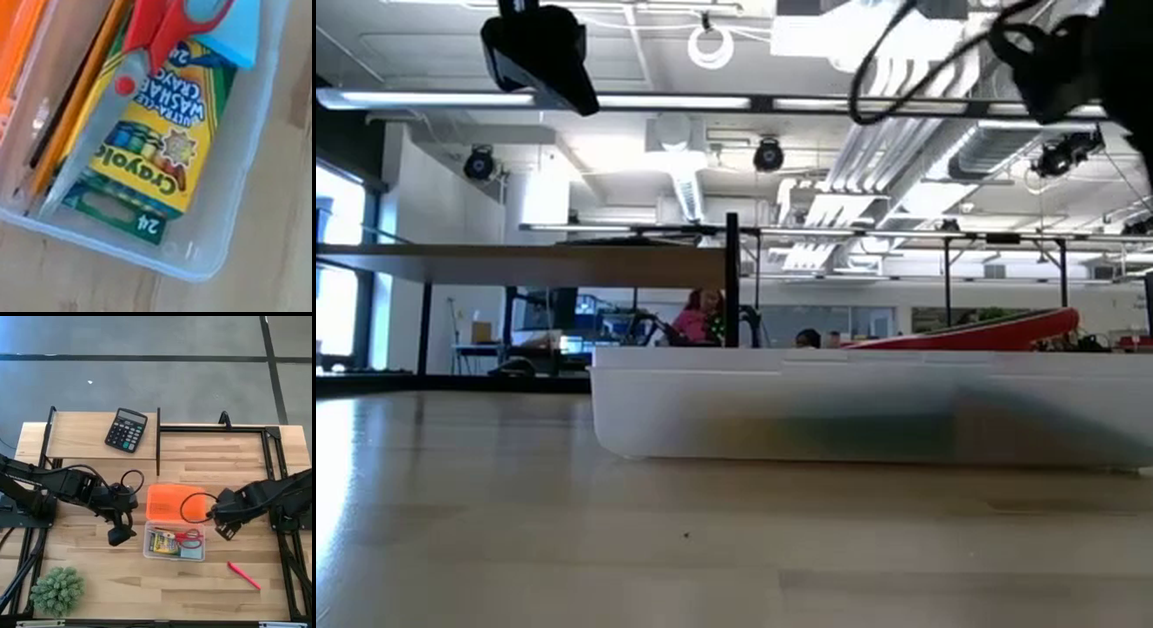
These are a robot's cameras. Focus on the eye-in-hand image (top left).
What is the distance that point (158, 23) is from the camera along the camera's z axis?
0.297 meters

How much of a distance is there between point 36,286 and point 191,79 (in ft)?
0.473

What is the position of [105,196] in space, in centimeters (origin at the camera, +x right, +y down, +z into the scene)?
(-2.8, 2.3, 29.5)

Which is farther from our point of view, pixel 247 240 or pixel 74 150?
pixel 247 240

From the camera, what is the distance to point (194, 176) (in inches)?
11.70

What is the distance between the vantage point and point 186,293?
0.308 metres

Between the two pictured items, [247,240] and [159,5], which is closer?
[159,5]

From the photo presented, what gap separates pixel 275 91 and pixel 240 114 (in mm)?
60

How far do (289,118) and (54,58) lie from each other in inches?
6.23

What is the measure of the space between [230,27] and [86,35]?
0.086 metres

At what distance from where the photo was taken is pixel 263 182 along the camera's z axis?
0.343 meters

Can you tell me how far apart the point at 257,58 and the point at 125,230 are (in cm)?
13.0

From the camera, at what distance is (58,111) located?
30.2cm

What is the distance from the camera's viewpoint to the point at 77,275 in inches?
11.47

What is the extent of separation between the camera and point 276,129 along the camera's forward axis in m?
0.356

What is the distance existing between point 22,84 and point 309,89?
198 millimetres

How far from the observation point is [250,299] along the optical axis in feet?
1.049

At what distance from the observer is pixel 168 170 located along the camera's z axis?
0.289 metres

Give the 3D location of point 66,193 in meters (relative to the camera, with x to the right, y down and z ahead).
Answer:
(-0.049, 0.021, 0.290)

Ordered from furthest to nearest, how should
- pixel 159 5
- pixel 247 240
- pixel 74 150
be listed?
pixel 247 240 > pixel 159 5 > pixel 74 150

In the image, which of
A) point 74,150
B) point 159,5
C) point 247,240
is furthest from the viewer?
point 247,240

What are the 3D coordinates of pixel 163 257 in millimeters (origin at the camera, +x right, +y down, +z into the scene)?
(4, 59, 305)
